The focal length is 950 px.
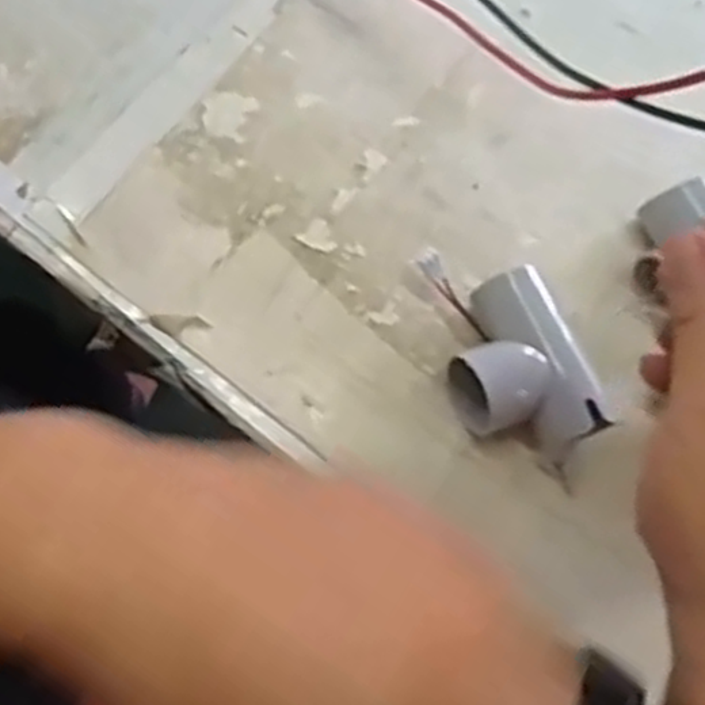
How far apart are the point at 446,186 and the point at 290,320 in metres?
0.103

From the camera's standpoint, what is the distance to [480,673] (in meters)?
0.237

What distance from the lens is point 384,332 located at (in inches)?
17.13

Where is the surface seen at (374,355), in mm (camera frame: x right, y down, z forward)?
(9, 1, 431)

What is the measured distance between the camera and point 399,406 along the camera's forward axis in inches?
16.76

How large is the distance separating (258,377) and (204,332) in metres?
0.031

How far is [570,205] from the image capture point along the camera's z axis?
0.466 meters

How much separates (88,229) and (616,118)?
0.843 ft

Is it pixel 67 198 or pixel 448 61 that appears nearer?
pixel 67 198

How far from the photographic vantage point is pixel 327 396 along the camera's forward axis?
0.422 meters

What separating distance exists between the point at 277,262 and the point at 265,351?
4.3cm

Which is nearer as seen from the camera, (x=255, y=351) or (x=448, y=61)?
(x=255, y=351)

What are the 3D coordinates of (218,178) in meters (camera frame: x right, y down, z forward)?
(-0.063, -0.083, 0.442)

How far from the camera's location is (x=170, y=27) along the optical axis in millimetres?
458

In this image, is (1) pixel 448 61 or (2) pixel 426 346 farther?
(1) pixel 448 61

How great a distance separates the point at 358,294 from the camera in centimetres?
43.8

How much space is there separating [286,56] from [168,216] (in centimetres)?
10.6

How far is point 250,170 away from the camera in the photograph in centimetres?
44.6

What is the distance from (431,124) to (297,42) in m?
0.079

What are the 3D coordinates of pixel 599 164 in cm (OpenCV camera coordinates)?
(11.6, -9.1, 47.2)

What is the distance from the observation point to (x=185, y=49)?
458 millimetres
